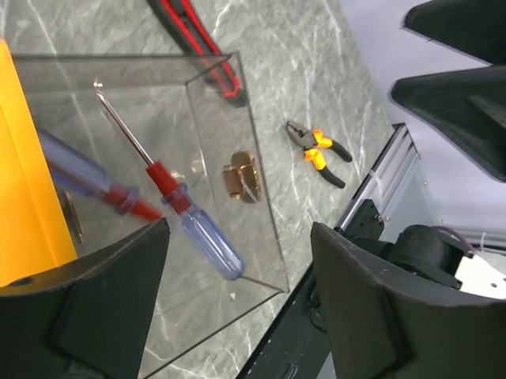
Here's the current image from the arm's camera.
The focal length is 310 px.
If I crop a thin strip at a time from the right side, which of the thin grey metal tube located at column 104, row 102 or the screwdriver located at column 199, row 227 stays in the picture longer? the thin grey metal tube
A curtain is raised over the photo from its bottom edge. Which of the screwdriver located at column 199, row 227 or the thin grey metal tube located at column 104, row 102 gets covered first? the screwdriver
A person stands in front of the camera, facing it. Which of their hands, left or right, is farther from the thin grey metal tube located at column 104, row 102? left
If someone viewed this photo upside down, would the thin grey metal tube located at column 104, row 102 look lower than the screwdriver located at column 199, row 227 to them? yes
